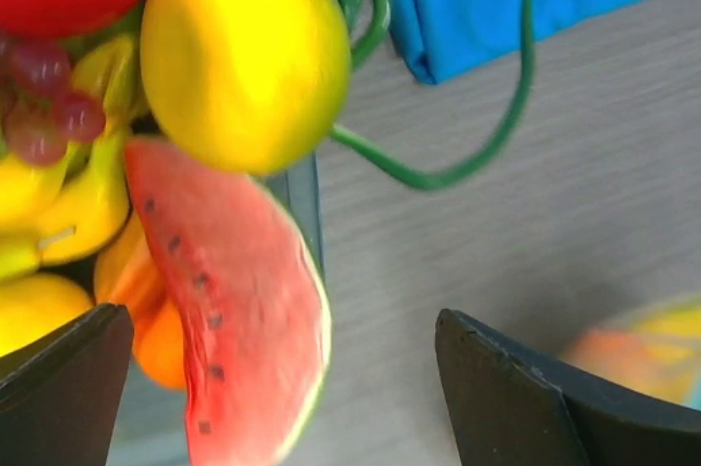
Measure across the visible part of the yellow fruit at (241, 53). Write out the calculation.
Physical span ≈ 6.9 cm
Edges: (140, 53), (350, 53)
Span in the image = 350 - 140 = 210 px
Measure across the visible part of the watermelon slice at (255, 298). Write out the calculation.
Physical span ≈ 5.8 cm
Edges: (181, 315), (321, 284)
Span in the image = √((321 - 181)² + (315 - 284)²) = 143 px
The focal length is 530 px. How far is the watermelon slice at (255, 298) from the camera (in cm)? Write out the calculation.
Distance from the camera = focal length × physical span / span in the image = 530 × 5.8 / 143 = 21.5 cm
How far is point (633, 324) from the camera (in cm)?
31.1
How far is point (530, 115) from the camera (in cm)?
35.0
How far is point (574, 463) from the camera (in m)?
0.078
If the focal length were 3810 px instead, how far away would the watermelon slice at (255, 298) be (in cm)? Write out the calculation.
Distance from the camera = focal length × physical span / span in the image = 3810 × 5.8 / 143 = 154.5 cm
